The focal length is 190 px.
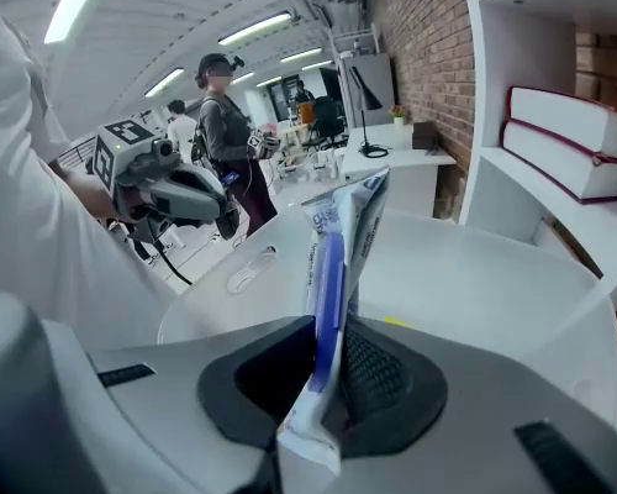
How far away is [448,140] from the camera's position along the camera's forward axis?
76.5cm

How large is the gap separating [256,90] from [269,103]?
431 mm

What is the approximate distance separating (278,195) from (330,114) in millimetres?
1866

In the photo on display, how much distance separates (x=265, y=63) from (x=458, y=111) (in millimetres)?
4259

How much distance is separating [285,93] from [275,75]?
1.453 feet

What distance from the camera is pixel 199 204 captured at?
7.12 inches

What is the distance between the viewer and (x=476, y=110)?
0.585 ft

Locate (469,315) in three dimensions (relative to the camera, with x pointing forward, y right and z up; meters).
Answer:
(0.194, 0.211, -0.099)

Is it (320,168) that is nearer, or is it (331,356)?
(331,356)

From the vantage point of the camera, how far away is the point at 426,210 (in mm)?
966

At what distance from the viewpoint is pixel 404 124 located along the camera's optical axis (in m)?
1.341

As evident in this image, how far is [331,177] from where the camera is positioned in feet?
8.166

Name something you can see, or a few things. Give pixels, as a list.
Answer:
- standing person (225,135)

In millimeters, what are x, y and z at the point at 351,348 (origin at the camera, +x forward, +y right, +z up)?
(93, 22, -55)

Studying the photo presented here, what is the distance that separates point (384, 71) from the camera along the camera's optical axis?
136.8 cm

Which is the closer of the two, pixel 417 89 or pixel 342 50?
pixel 417 89

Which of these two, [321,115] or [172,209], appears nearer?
[172,209]

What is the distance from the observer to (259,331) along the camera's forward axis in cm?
8.9
